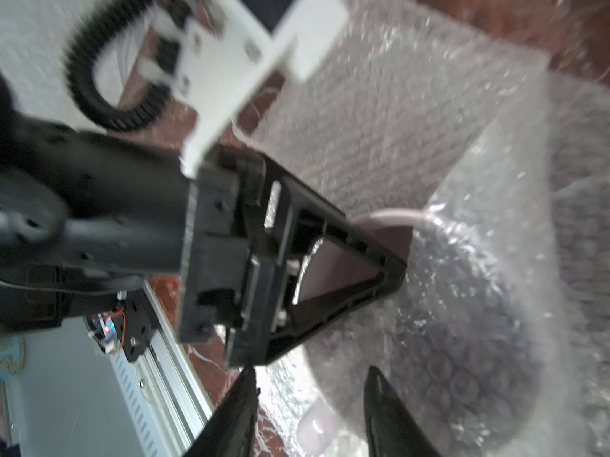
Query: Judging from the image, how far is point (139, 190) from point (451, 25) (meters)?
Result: 0.23 meters.
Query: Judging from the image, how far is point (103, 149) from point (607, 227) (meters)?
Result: 0.24 meters.
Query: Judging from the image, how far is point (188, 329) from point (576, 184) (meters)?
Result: 0.21 meters.
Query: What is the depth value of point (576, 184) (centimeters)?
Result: 14 centimeters.
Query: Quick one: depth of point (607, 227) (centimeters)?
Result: 13 centimeters.
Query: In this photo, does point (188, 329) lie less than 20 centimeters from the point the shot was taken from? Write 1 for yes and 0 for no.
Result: 1
